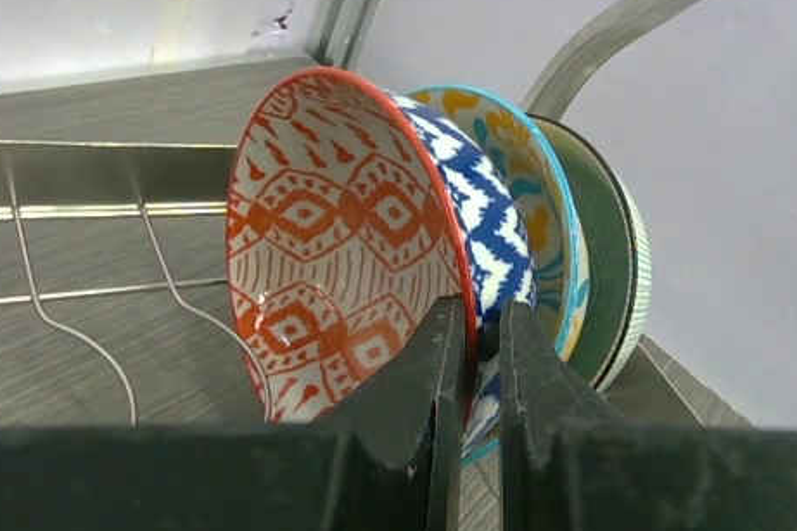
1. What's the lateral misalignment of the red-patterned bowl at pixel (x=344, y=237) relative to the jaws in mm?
43 mm to the left
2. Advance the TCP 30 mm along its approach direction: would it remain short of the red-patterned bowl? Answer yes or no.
Yes
